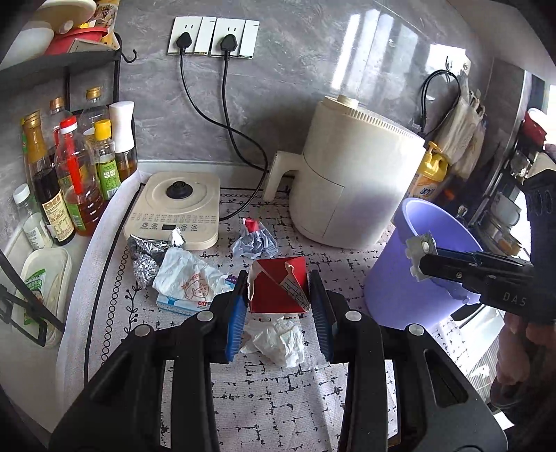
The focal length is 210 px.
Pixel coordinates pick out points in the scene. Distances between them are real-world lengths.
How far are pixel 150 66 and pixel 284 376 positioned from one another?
580 mm

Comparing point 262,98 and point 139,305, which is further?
point 262,98

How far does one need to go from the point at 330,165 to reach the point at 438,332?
374 mm

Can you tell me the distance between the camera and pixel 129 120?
0.311 meters

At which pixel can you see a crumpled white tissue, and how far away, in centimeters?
(278, 342), 22.8 centimeters

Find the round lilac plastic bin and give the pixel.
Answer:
[407,276]

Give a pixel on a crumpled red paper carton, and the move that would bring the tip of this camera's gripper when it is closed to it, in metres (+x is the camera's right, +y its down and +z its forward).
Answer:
(278, 290), offset (0.001, 0.001, -0.021)

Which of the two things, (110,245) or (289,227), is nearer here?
(110,245)

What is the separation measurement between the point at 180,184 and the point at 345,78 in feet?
1.431

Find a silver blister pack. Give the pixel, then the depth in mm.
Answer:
(420, 256), 155 mm

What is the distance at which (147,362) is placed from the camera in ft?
0.167

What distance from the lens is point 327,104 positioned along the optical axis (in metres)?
0.303

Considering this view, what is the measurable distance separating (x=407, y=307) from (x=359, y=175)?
208mm

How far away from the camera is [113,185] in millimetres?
328

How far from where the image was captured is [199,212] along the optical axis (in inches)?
14.41

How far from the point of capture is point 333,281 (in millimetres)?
348

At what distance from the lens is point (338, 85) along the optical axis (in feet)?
1.329

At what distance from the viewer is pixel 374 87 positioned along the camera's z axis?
1.356 feet

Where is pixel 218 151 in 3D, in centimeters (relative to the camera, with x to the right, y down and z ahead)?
(-13.7, -16.6, 46.5)

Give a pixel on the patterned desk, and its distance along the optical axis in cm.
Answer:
[278, 400], 18.6 cm

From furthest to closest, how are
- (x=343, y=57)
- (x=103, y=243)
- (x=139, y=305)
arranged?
(x=343, y=57), (x=103, y=243), (x=139, y=305)

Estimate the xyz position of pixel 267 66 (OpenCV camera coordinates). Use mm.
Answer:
(-21, -324, 356)
